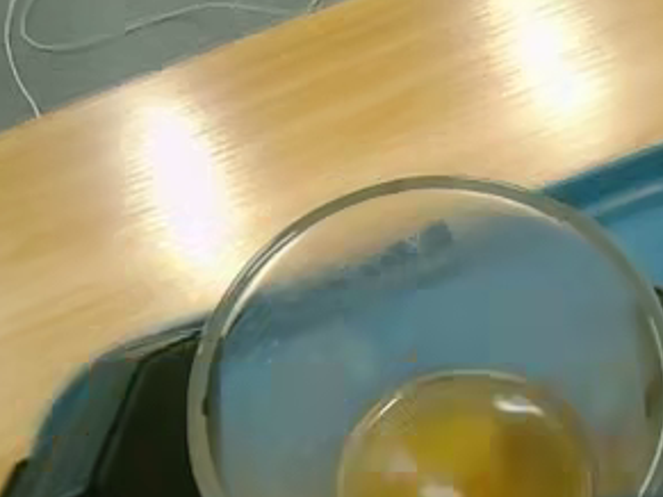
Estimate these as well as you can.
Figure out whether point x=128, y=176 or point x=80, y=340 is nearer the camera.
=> point x=80, y=340
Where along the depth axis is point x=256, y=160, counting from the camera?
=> 0.264 m
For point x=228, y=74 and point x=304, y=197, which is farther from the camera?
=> point x=228, y=74
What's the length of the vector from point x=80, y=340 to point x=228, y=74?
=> 0.123 m
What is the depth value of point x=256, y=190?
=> 0.257 m
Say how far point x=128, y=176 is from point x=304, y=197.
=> 0.073 m
